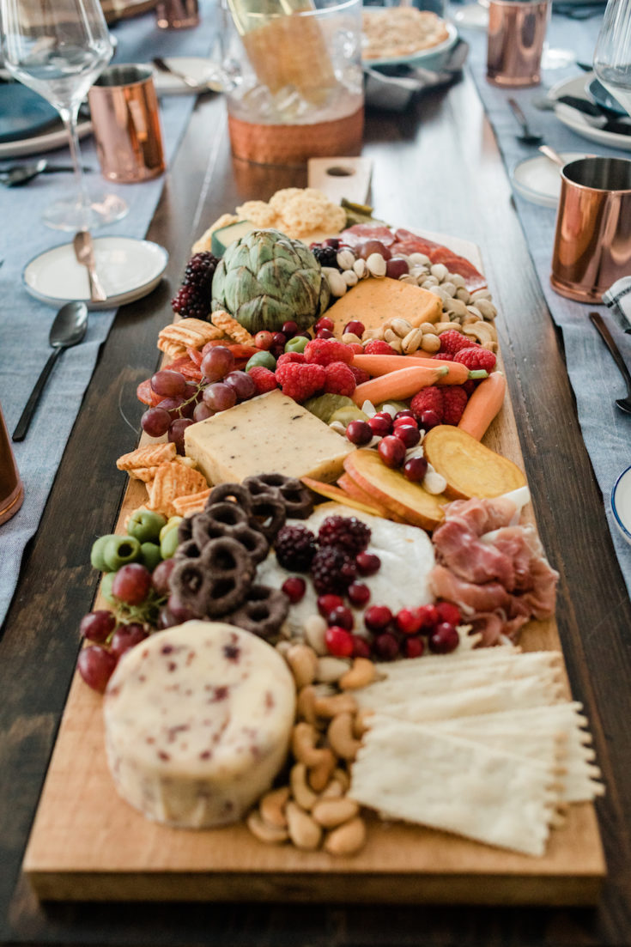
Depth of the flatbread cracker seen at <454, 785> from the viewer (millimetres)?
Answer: Around 756 millimetres
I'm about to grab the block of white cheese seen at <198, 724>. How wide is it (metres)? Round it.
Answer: Around 0.11 metres
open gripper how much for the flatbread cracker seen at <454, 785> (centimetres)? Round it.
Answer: Around 5 centimetres
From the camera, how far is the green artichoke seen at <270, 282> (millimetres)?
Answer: Around 1101 millimetres
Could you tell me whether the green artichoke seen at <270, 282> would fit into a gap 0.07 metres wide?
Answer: No
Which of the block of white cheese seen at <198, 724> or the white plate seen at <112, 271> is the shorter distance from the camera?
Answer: The block of white cheese
